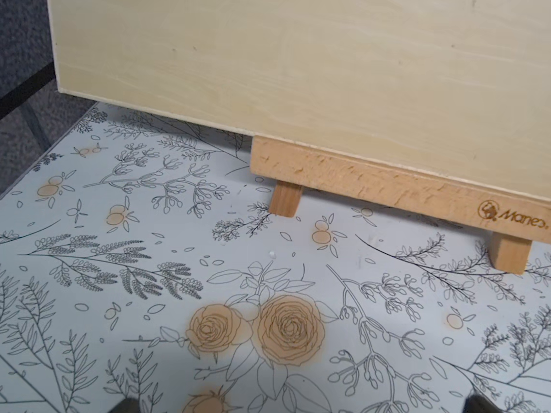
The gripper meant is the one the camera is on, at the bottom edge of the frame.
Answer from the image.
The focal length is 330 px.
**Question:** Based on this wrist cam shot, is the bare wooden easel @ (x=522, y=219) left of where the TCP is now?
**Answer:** Nope.

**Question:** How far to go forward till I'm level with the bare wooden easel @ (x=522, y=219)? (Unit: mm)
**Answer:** Approx. 94 millimeters.

